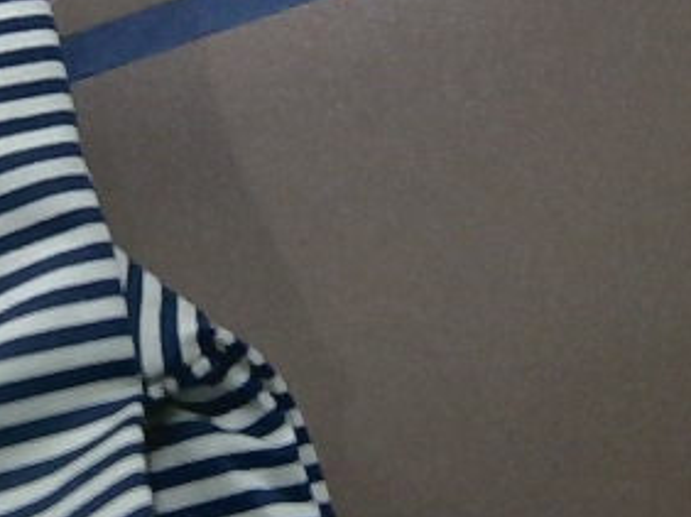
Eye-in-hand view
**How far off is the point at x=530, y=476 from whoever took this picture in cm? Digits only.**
19.3

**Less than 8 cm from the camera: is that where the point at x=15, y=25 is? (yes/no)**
no

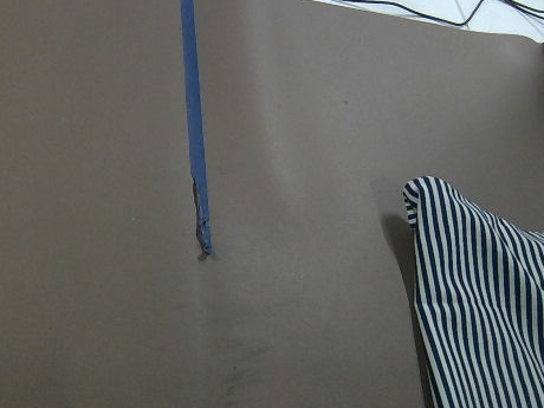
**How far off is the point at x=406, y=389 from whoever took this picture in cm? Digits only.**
31.7

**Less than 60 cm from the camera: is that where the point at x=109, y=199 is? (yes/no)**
yes

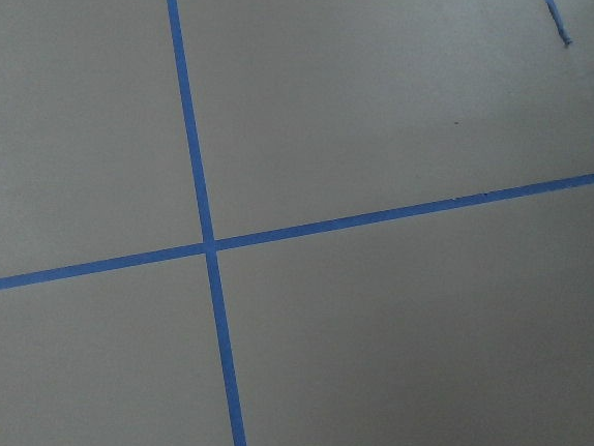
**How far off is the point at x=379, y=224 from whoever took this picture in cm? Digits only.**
45.5

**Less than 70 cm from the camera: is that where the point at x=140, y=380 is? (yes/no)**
yes

